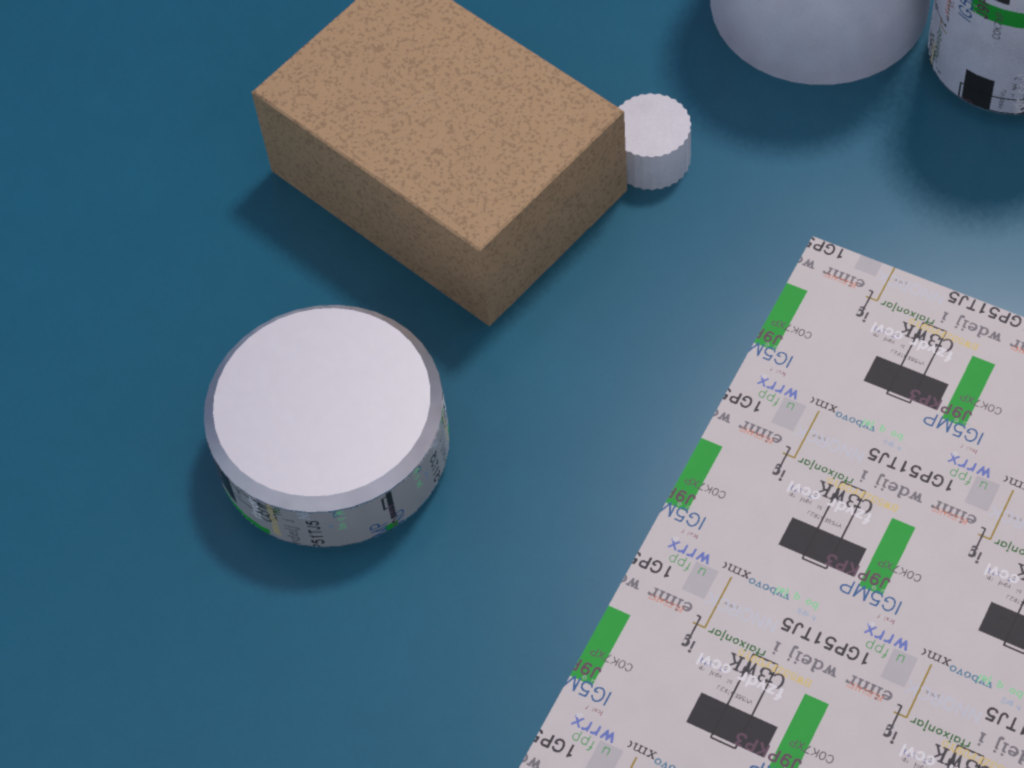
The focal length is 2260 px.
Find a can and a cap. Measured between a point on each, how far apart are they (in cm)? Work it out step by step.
Can: at (327, 425), depth: about 79.2 cm
Cap: at (656, 141), depth: about 86.4 cm
Gap in the image plane: about 16.0 cm
Depth gap = 86.4 - 79.2 = 7.2 cm
Distance = sqrt(gap in the image plane^2 + depth gap^2) = sqrt(16.0^2 + 7.2^2) = 17.5 cm
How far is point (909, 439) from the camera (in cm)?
81.4
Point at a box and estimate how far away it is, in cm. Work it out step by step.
Position in the image: (444, 145)
Edge pixels: (309, 42), (580, 235)
Span in pixels = sqrt((580 - 309)^2 + (235 - 42)^2) = 333 px
Physical span: about 12.6 cm
Depth = focal length * physical span / span in pixels = 2260 * 12.6 / 333 = 85.5 cm
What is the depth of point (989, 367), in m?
0.827
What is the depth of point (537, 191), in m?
0.818
